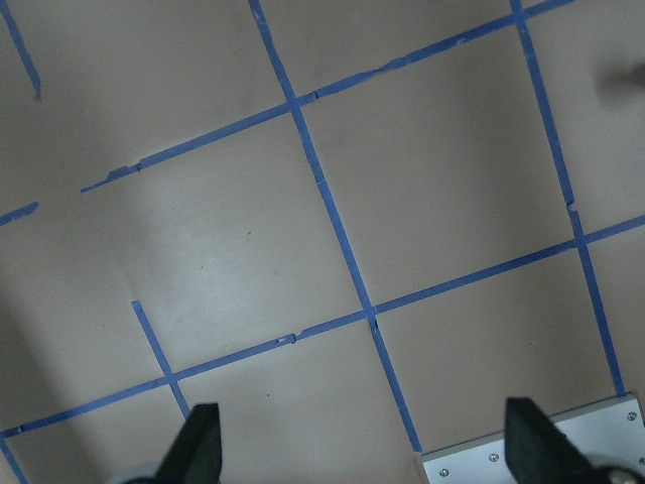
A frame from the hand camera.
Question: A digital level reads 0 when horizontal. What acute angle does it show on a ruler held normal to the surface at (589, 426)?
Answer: 89 degrees

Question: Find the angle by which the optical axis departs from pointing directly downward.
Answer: 12 degrees

